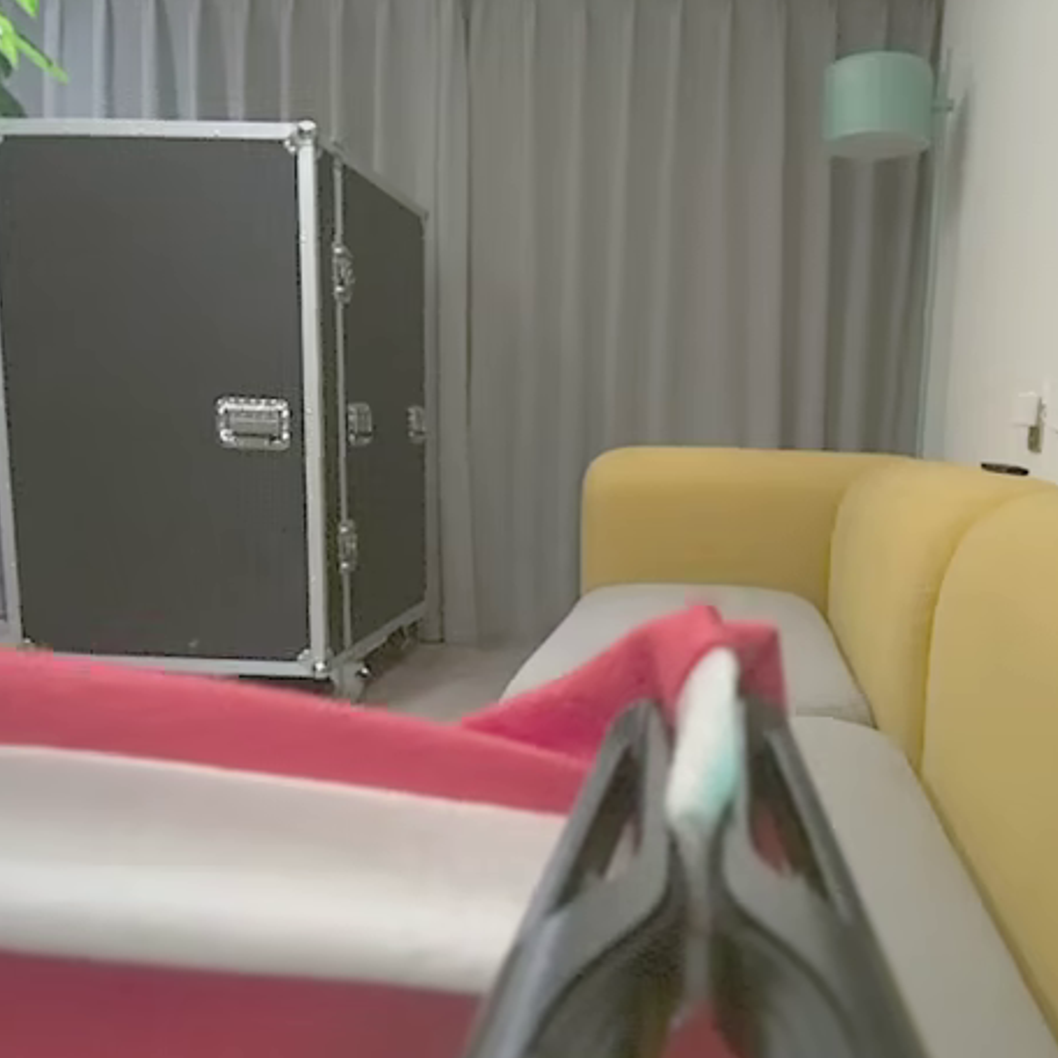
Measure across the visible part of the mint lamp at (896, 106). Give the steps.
Real size ≈ 29.4 cm
Endpoints: (821, 103), (939, 109)
Size in the image = √((939 − 821)² + (109 − 103)²) = 118 px
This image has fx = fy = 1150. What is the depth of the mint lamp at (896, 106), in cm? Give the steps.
Distance from the camera = focal length × real size ÷ size in the image = 1150 × 29.4 ÷ 118 = 286.5 cm
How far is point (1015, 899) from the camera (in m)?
1.00
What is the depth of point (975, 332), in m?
2.72
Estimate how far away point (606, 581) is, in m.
2.74
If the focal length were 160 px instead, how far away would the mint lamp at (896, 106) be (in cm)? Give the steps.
Distance from the camera = focal length × real size ÷ size in the image = 160 × 29.4 ÷ 118 = 39.9 cm
